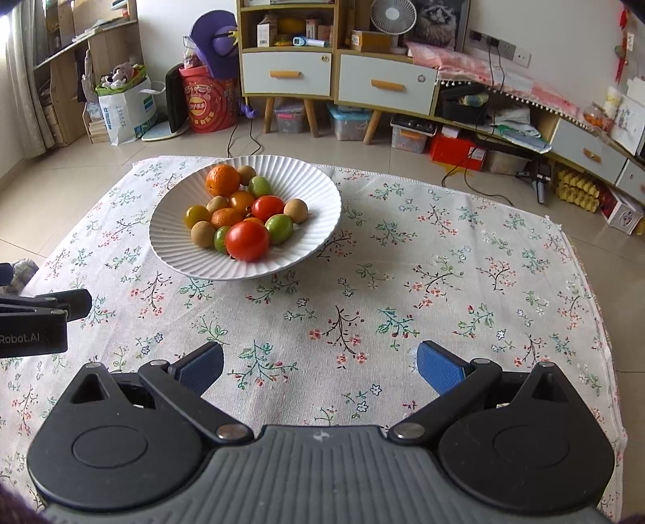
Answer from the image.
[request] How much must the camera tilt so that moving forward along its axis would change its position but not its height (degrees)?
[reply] 49 deg
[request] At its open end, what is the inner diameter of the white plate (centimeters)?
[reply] 19.4 cm
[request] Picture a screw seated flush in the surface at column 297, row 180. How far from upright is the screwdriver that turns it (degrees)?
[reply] 29 deg
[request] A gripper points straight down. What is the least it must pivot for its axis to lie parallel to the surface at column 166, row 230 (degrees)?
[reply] 61 deg
